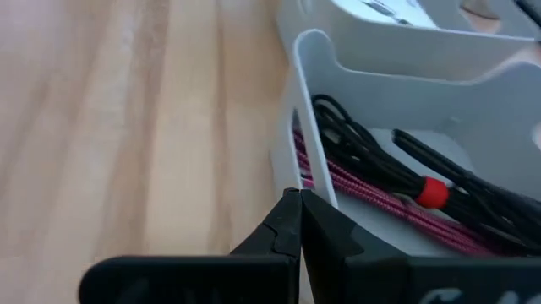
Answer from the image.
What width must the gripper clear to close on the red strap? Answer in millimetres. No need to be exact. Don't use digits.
sixteen millimetres
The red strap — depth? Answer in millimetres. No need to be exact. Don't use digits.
one hundred seventy-five millimetres
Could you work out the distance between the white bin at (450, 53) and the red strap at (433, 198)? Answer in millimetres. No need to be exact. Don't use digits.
one hundred four millimetres
